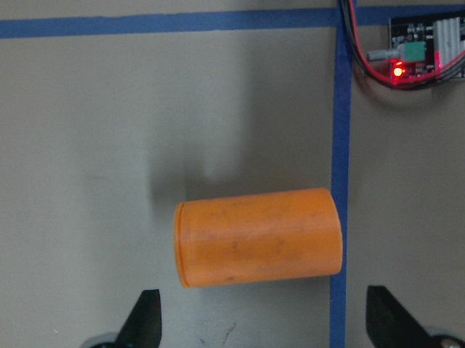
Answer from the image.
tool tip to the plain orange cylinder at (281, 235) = 3.1 cm.
